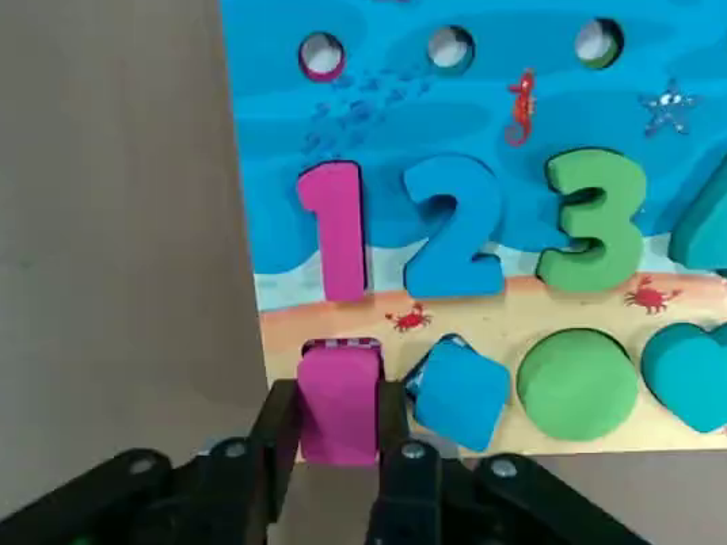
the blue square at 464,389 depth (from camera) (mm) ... 158
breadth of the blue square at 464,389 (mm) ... 26
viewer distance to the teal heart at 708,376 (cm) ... 16
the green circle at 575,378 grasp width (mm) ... 34
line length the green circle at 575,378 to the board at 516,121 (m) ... 0.08
